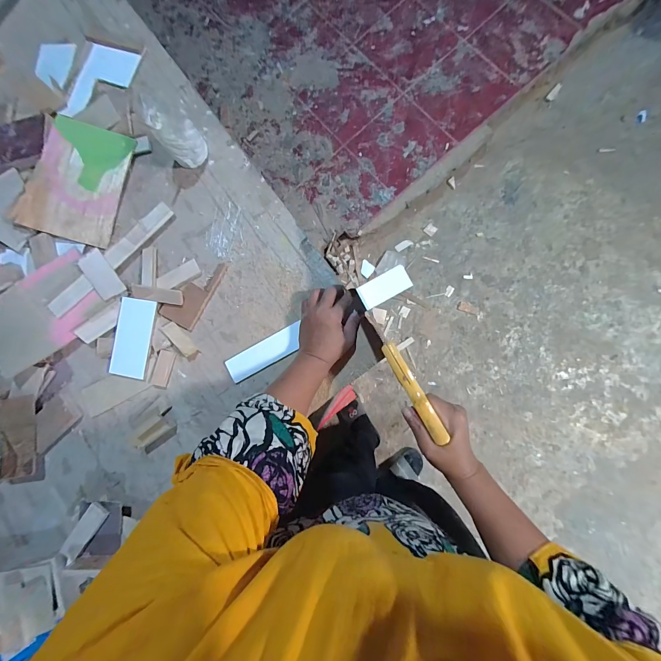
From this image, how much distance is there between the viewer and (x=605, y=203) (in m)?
1.134

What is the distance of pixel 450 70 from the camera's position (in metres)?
1.113

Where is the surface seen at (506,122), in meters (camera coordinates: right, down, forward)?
(0.656, -0.776, 1.125)

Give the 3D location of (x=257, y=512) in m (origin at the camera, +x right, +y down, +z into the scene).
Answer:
(-0.063, 0.157, 0.261)

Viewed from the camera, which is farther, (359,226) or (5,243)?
(359,226)

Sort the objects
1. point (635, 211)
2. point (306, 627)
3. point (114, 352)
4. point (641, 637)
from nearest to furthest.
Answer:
point (306, 627)
point (641, 637)
point (114, 352)
point (635, 211)

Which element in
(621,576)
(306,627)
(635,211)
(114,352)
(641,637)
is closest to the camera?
(306,627)

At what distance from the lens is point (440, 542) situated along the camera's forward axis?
1.202 feet

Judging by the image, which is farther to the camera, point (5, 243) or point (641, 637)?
point (5, 243)

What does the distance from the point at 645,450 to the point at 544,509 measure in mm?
393

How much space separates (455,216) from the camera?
1182 mm

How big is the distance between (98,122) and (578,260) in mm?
1465

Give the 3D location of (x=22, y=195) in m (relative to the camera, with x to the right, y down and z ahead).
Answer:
(-0.556, -0.244, 0.545)

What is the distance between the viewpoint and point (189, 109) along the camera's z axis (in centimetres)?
57.3

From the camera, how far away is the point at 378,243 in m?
1.223

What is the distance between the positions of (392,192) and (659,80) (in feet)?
3.434

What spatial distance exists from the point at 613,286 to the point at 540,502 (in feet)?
2.689

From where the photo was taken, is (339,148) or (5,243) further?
(339,148)

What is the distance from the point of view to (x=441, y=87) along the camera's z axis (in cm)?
111.2

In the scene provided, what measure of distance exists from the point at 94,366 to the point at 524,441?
1.288 meters

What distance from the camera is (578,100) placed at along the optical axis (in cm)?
114.3

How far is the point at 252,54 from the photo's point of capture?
1.211 metres

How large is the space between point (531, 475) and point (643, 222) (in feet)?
3.318
